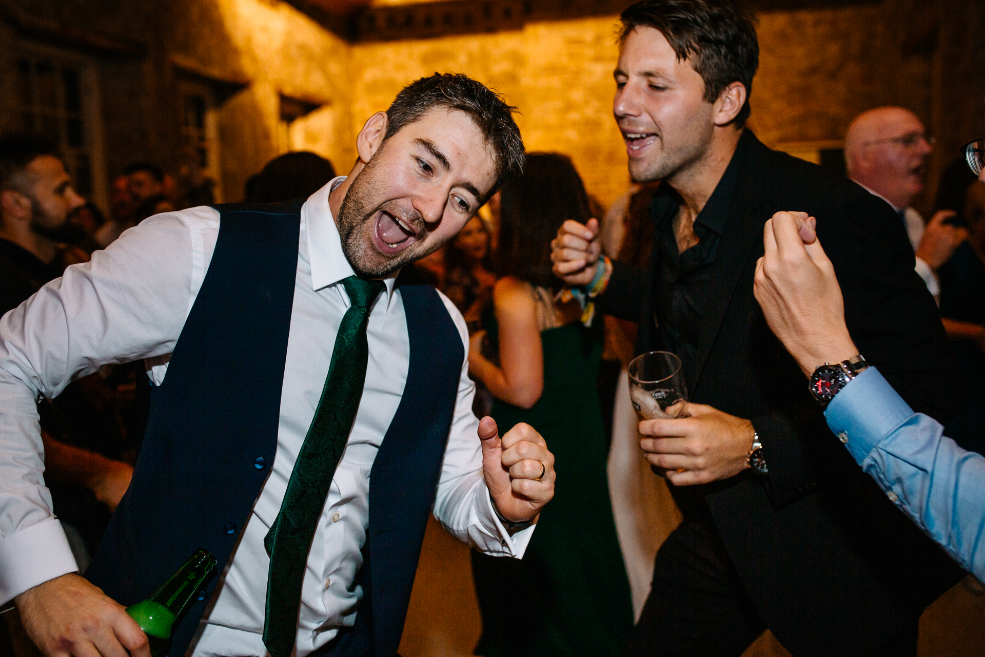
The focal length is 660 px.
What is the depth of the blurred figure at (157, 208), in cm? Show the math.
Edge pixels: (135, 222), (175, 206)
Actual size ≈ 25.7 cm
Size in the image = √((175 − 135)² + (222 − 206)²) = 43 px
Distance from the camera = focal length × actual size / size in the image = 660 × 25.7 / 43 = 394.5 cm
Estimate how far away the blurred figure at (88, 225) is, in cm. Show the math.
Edge pixels: (90, 201), (89, 255)
Actual size ≈ 34.5 cm
Size in the image = √((90 − 89)² + (255 − 201)²) = 54 px
Distance from the camera = focal length × actual size / size in the image = 660 × 34.5 / 54 = 421.7 cm
